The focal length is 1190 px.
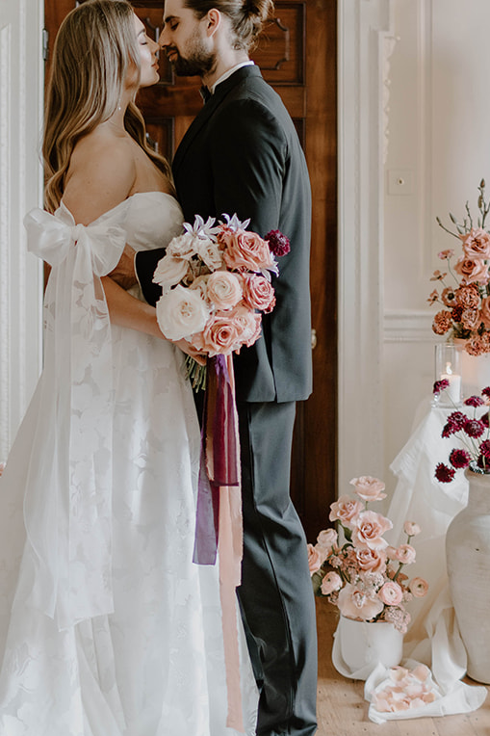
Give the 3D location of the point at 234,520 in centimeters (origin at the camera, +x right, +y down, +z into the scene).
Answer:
(-3, 34, 270)

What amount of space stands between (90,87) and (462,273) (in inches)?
59.5

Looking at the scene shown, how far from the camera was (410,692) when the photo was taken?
3608mm

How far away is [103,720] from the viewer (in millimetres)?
2656

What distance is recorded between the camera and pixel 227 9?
2865 millimetres

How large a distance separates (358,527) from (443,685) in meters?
0.53

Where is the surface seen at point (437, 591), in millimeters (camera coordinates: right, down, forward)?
(647, 754, 4116)

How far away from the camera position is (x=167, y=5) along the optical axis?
2.84 m

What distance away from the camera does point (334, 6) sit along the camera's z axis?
4893 mm

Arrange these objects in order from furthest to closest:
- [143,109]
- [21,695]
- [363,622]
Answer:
[143,109], [363,622], [21,695]

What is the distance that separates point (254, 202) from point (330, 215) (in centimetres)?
229

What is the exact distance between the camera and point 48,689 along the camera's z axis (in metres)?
2.53

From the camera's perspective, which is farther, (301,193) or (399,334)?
(399,334)

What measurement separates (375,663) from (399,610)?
18 cm

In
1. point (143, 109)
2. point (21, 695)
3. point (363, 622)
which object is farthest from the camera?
point (143, 109)

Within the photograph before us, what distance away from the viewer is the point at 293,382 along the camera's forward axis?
114 inches

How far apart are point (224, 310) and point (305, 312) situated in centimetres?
49

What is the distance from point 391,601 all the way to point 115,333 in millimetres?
1442

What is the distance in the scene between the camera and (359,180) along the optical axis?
4896mm

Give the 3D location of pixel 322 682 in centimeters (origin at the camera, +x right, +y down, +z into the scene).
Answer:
(24, 98, 379)

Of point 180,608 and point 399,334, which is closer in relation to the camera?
point 180,608

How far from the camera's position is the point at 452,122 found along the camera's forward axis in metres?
4.98

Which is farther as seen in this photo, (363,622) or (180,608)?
(363,622)
